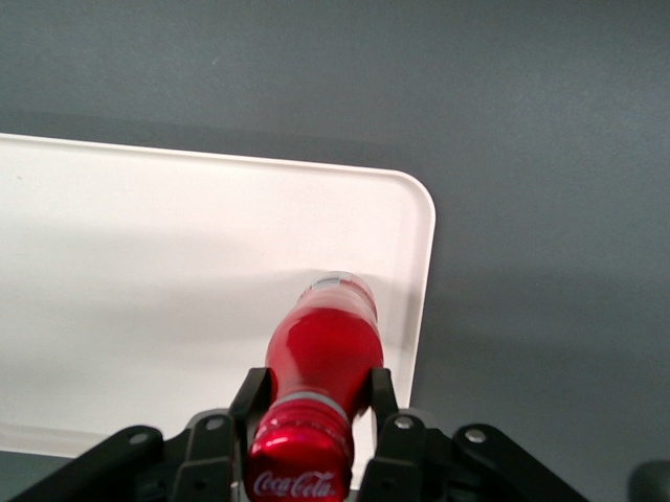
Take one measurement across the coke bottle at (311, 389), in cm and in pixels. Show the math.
True size ≈ 3.3 cm
Edges: (271, 382), (364, 398)
Size in pixels = √((364 − 271)² + (398 − 382)²) = 94 px
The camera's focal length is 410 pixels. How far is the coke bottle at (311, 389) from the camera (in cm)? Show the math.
Depth = focal length × true size ÷ size in pixels = 410 × 3.3 ÷ 94 = 14.4 cm
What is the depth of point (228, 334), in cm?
33.3
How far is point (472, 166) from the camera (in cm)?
30.4
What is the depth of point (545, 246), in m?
0.314
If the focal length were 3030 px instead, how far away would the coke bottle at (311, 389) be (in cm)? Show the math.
Depth = focal length × true size ÷ size in pixels = 3030 × 3.3 ÷ 94 = 106.4 cm
